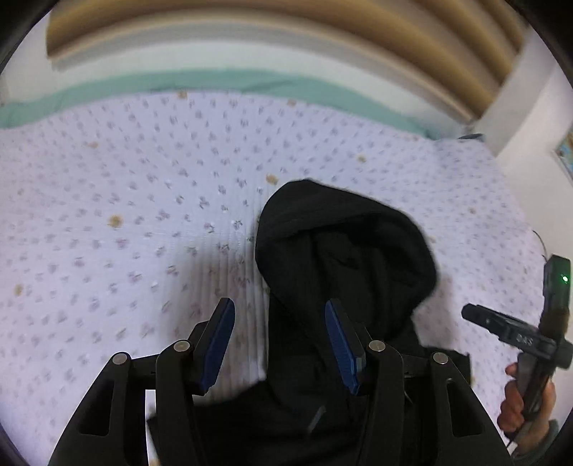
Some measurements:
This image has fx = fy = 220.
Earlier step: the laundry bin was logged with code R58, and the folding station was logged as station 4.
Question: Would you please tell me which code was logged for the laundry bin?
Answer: The laundry bin was logged with code R58.

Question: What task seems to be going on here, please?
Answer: A piece of clothing seems to be being handled or folded on a fabric-covered surface.

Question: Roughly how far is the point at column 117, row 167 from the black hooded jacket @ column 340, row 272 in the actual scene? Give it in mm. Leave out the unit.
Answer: 385

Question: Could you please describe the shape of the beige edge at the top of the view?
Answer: Long and curved

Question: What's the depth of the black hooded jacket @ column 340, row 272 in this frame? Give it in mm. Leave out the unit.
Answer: 280

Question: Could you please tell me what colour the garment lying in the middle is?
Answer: Black

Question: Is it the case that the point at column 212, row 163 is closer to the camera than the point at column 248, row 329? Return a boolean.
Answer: False

